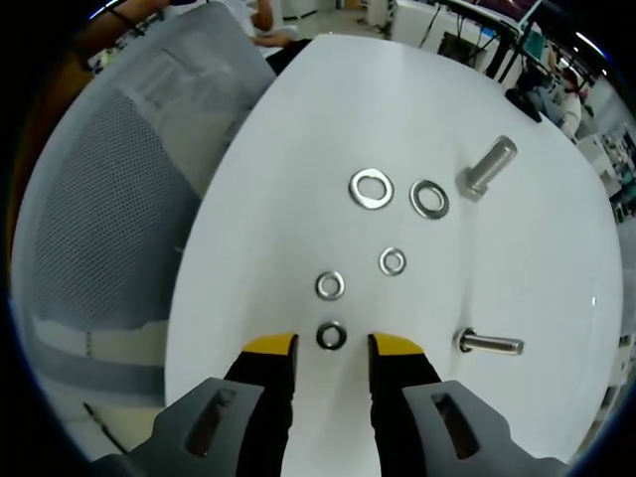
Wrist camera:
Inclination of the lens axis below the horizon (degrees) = 71
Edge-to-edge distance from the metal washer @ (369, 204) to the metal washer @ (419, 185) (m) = 0.013
